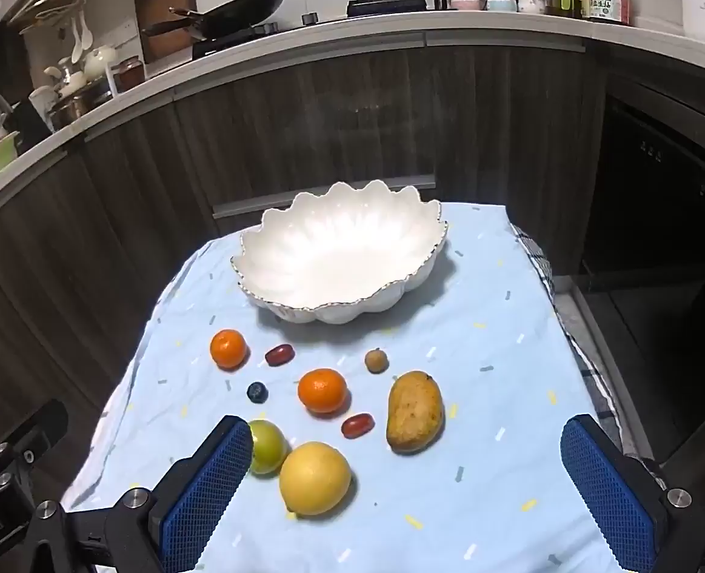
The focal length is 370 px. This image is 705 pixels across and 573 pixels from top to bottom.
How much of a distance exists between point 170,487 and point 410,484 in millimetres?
250

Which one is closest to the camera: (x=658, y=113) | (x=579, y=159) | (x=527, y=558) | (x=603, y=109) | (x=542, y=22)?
(x=527, y=558)

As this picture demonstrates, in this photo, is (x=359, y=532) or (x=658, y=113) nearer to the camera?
(x=359, y=532)

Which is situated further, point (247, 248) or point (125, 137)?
point (125, 137)

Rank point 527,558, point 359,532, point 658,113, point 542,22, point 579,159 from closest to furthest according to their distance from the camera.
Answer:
point 527,558, point 359,532, point 658,113, point 542,22, point 579,159

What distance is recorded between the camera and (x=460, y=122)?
2.448 feet

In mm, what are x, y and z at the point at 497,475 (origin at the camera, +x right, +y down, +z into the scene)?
(116, 155, 261)

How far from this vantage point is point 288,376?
1.302 ft

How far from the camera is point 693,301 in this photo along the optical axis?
42.4 centimetres

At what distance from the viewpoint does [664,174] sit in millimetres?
459

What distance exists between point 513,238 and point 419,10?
680mm

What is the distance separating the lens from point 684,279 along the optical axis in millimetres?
448

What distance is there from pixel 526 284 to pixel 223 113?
0.745 metres

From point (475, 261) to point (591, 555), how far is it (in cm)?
37.9

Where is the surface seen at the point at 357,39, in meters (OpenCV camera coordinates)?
(-0.007, -0.509, 0.651)

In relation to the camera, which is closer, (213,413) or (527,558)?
(527,558)

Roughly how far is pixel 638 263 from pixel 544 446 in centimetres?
56.6

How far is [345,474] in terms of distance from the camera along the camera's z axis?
26.3 centimetres

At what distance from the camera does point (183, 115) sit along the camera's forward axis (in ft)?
2.541

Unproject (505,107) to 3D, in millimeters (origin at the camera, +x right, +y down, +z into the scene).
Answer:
(321, -401, 706)

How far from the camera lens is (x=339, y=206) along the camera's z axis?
58.6cm

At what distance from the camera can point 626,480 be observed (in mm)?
59

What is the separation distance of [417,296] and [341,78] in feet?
1.765
